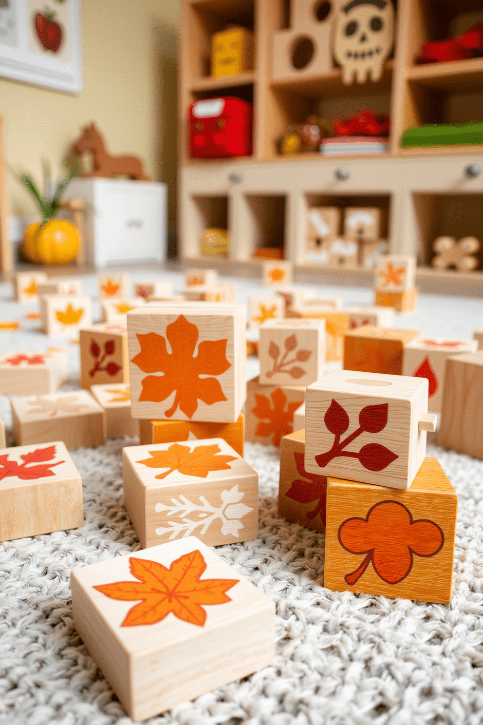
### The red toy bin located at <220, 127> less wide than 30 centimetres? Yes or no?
Yes.

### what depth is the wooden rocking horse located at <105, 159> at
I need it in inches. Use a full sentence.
From the lens, the wooden rocking horse located at <105, 159> is about 106.0 inches away.

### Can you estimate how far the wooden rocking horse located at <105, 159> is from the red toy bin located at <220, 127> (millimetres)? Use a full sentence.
The direct distance between the red toy bin located at <220, 127> and the wooden rocking horse located at <105, 159> works out to 410 millimetres.

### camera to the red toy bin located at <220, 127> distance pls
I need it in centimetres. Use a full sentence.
From where the picture was taken, the red toy bin located at <220, 127> is about 253.5 centimetres away.

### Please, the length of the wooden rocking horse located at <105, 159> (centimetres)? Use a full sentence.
The estimated length of the wooden rocking horse located at <105, 159> is 26.9 centimetres.

